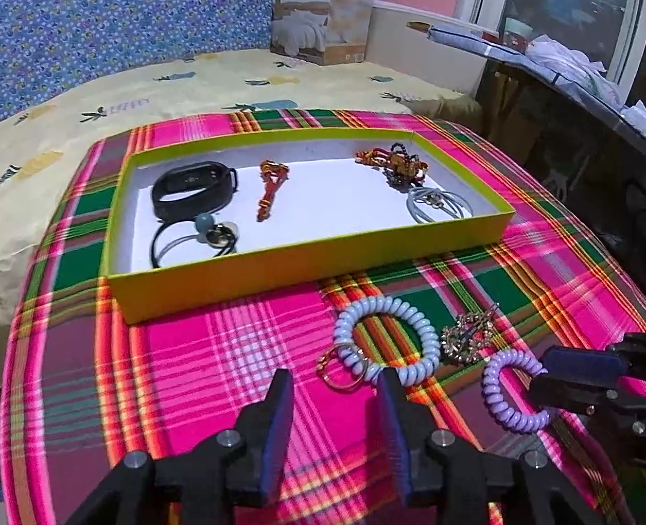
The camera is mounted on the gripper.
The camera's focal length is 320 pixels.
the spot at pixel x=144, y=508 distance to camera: 0.047 metres
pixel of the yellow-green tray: x=286, y=266
